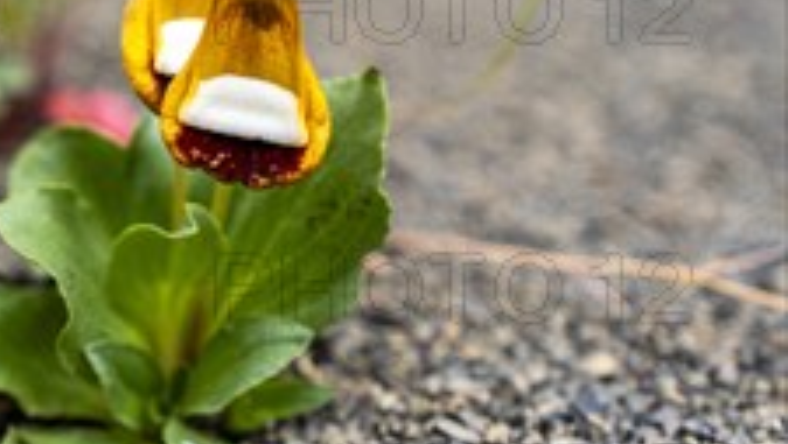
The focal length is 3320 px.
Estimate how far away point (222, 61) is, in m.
0.35
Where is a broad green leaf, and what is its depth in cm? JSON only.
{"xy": [313, 222], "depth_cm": 38.1}
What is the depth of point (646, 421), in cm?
37.9
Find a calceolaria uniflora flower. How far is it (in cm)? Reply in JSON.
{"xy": [232, 26], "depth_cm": 34.7}
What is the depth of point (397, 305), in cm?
40.5
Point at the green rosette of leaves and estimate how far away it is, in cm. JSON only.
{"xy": [155, 319], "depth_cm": 37.6}
